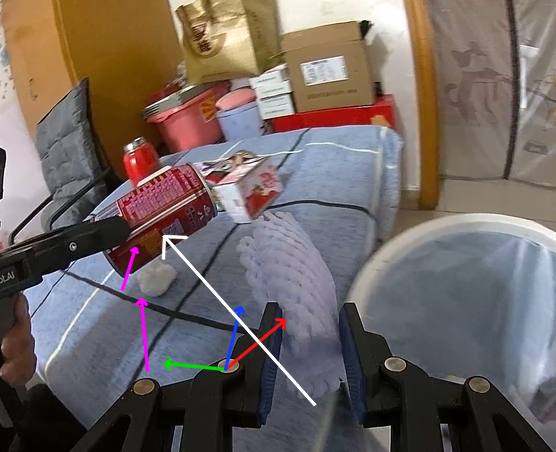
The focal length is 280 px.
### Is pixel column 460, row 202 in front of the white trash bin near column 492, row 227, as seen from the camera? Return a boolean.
False

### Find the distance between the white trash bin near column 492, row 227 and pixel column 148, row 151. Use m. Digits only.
0.631

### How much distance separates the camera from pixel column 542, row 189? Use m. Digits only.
0.899

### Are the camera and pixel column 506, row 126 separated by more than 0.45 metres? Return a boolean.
True

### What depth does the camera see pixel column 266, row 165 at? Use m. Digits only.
0.329

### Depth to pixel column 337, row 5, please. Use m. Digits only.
0.716

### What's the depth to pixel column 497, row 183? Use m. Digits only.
1.032

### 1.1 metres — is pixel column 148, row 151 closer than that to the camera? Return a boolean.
True

